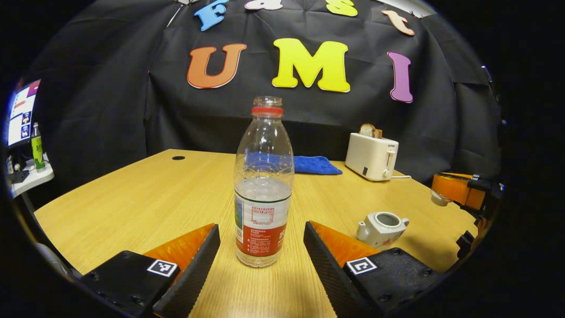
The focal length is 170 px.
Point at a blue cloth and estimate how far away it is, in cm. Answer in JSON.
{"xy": [310, 165], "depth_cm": 54.7}
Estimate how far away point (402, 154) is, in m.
0.615
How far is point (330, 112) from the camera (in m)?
0.620
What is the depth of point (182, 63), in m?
0.624
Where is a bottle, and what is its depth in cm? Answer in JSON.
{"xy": [263, 165], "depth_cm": 13.5}
